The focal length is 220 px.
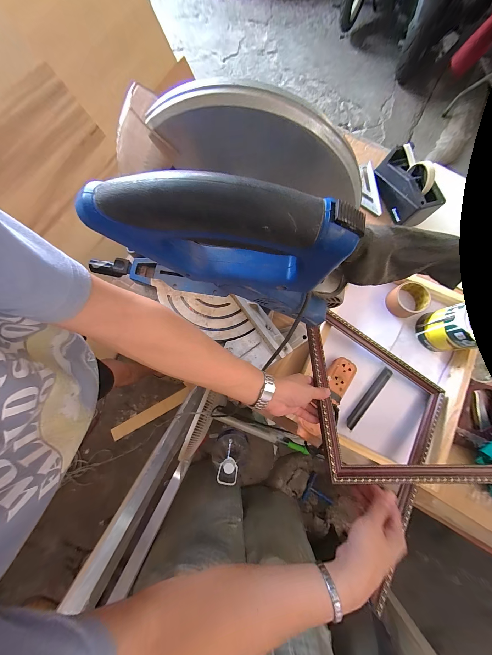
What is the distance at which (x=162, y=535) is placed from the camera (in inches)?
32.53

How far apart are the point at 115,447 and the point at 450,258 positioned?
153.5 cm

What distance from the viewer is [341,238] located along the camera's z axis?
14.0cm

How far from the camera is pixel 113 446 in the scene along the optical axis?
47.06 inches

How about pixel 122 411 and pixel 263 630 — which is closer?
pixel 263 630

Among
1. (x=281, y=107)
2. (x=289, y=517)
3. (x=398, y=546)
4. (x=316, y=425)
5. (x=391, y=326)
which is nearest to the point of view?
(x=281, y=107)

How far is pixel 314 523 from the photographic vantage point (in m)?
1.118

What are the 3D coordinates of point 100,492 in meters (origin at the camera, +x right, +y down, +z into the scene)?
(-0.766, 0.869, 1.162)

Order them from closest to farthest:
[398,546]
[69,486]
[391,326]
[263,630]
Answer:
[263,630]
[398,546]
[391,326]
[69,486]

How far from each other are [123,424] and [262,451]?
777 millimetres

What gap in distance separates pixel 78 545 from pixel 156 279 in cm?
137.1

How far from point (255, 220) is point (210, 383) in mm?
240

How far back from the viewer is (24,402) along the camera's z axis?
24.0 cm

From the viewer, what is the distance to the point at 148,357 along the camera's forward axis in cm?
28.6

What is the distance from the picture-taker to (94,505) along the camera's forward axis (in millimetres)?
1131

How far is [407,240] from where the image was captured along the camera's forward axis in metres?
0.321

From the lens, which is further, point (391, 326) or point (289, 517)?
point (289, 517)

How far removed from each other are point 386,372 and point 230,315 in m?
0.410

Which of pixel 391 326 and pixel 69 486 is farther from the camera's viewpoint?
pixel 69 486

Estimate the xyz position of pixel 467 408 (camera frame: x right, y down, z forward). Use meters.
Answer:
(0.526, 0.191, 0.524)

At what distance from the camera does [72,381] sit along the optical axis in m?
0.367

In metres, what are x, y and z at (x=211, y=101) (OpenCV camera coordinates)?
(-0.026, -0.170, 0.165)

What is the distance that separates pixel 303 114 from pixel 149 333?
0.258 metres
